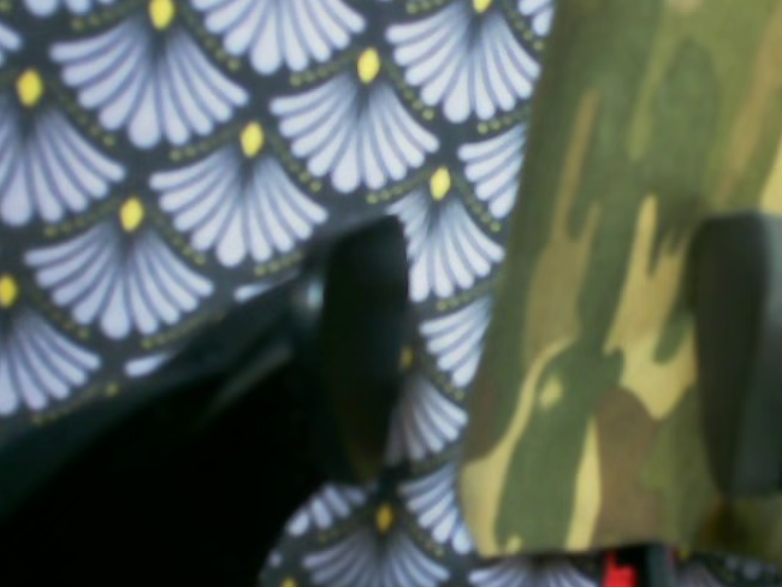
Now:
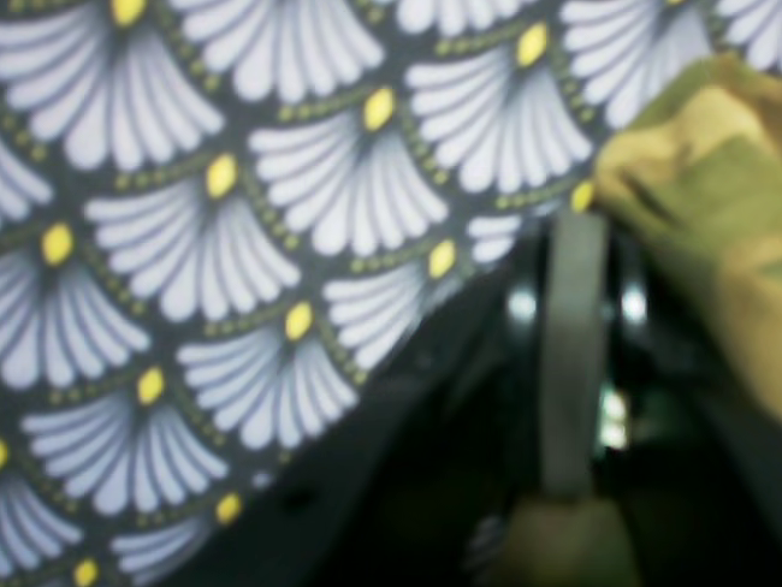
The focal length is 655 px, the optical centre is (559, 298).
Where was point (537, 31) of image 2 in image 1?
out of view
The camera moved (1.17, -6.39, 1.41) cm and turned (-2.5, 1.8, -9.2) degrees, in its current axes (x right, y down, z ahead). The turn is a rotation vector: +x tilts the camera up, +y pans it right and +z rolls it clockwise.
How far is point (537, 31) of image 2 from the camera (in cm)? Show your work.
Same point in image 1: out of view, so can't triangulate
Depth by eye: about 10.9 cm
